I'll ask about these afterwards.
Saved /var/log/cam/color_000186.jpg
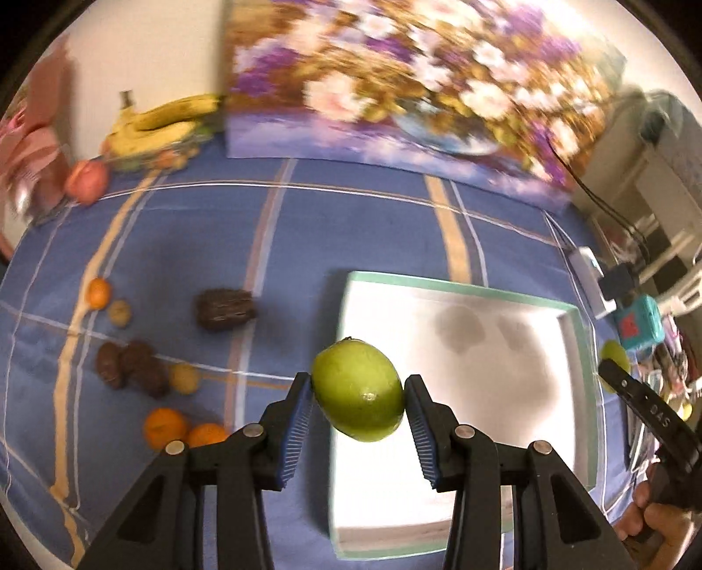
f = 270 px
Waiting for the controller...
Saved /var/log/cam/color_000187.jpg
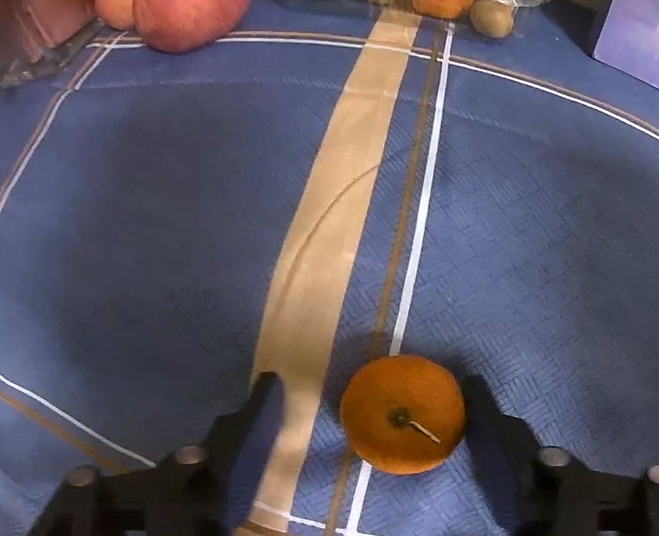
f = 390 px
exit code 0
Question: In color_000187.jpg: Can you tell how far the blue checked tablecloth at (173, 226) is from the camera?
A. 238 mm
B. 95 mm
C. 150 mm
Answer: C

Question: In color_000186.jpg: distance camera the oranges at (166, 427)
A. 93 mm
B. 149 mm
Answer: B

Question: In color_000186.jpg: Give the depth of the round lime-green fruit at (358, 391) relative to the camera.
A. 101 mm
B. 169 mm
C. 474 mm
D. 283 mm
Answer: A

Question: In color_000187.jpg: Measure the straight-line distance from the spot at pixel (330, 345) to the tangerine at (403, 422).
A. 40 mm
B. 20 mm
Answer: A

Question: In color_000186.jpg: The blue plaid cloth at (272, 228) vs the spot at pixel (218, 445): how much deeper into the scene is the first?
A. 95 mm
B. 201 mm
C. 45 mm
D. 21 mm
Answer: B

